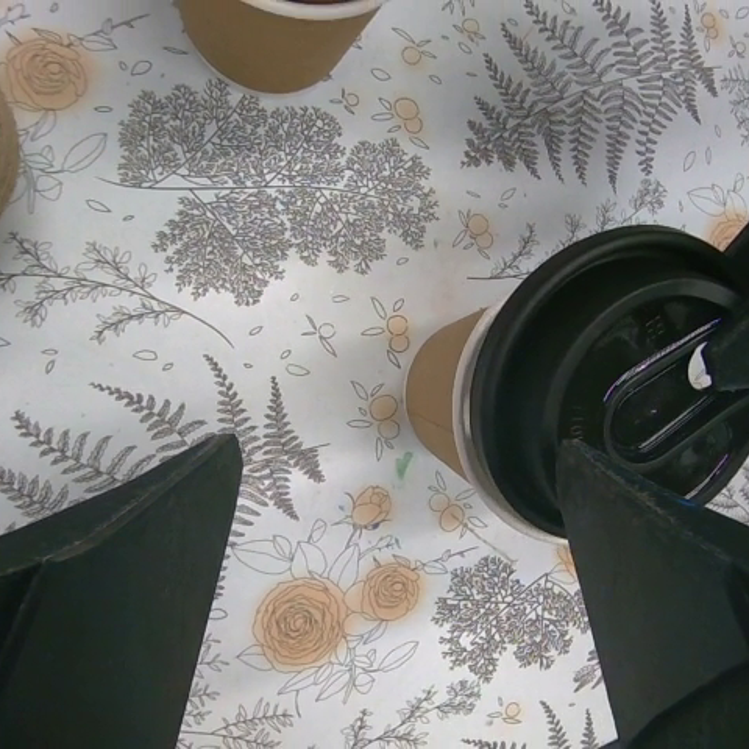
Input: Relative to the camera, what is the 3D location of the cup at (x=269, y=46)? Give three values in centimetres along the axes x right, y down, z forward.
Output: (-4.2, -10.6, 19.3)
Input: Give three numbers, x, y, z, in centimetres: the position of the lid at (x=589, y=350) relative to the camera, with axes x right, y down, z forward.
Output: (4.5, -0.7, 14.6)
